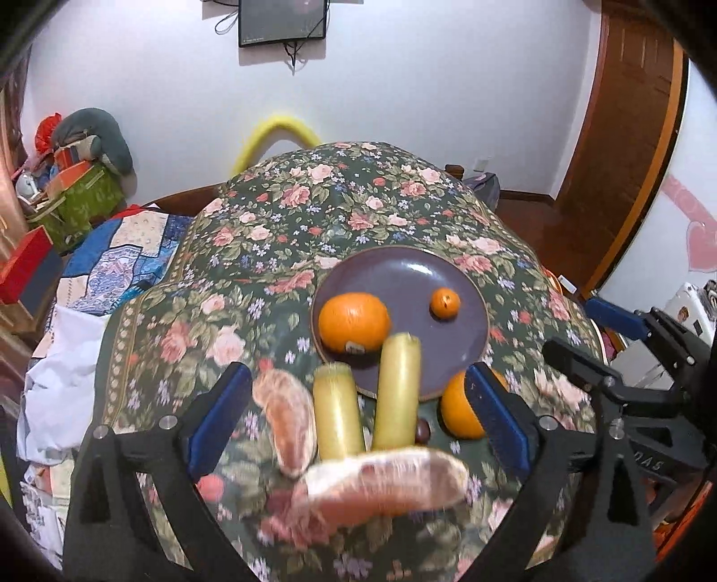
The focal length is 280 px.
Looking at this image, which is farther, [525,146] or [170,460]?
[525,146]

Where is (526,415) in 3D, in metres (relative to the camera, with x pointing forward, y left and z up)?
(0.068, -0.053, -0.040)

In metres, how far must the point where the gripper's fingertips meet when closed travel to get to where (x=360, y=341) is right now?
0.100

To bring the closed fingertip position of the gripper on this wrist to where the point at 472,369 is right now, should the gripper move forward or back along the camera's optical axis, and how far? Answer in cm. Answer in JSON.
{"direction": "back", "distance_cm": 2.8}

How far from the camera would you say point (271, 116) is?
112.4 centimetres

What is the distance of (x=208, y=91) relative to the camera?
920 millimetres

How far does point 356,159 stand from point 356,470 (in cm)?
60.1

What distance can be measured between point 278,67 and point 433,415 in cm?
142.9

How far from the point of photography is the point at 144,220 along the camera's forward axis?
2.235 feet

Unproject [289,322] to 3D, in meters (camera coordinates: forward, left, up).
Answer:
(0.285, 0.074, -0.036)

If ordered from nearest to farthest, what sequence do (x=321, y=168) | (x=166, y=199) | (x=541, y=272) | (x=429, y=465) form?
(x=429, y=465), (x=541, y=272), (x=321, y=168), (x=166, y=199)

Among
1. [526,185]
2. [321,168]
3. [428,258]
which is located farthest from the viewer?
[526,185]

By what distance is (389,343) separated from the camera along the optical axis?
22.8cm

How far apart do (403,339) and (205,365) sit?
7.64 inches

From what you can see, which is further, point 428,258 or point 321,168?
point 321,168

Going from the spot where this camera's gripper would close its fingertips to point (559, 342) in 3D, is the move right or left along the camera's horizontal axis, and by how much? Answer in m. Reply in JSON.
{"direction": "right", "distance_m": 0.112}

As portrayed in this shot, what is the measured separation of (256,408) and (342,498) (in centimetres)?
11.9

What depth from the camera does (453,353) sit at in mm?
269

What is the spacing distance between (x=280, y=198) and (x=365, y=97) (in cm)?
101.9

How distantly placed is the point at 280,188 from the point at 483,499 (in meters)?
0.608

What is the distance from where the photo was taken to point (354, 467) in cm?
15.3

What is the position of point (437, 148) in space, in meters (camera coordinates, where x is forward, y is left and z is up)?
(1.453, -0.469, 0.836)

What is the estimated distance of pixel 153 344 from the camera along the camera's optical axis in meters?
0.260

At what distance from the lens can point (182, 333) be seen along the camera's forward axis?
26.0 cm

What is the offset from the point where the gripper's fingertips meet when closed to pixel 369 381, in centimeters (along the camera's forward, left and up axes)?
(11.6, -1.0, -5.2)

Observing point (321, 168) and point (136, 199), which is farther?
point (136, 199)

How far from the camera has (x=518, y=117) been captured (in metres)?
1.323
